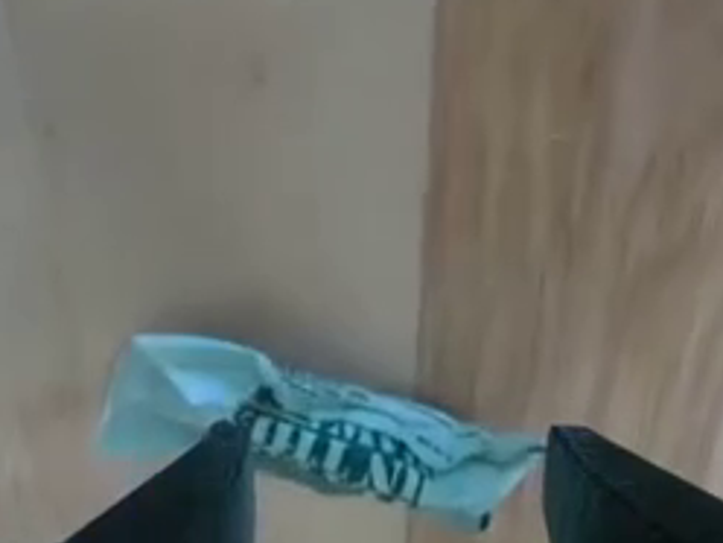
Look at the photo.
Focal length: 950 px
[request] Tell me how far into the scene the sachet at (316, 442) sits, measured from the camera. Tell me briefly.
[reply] The estimated depth of the sachet at (316, 442) from the camera is 12.1 centimetres.
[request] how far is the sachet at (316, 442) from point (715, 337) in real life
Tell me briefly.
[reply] As the crow flies, point (715, 337) to the sachet at (316, 442) is 5.8 centimetres.
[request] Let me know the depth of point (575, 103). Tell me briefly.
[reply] Point (575, 103) sits 10.9 centimetres from the camera.
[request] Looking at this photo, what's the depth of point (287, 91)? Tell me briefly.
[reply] The camera is separated from point (287, 91) by 10.3 centimetres.
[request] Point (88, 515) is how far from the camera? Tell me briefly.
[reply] The distance between the lens and point (88, 515) is 13.4 centimetres.
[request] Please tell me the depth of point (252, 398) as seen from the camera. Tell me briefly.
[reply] Point (252, 398) is at a depth of 11.9 centimetres.
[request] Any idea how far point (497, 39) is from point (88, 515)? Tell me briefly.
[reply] Straight-line distance, point (497, 39) to point (88, 515): 8.6 centimetres.
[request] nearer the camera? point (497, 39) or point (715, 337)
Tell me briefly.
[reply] Between point (715, 337) and point (497, 39), the nearer to the camera turns out to be point (497, 39).
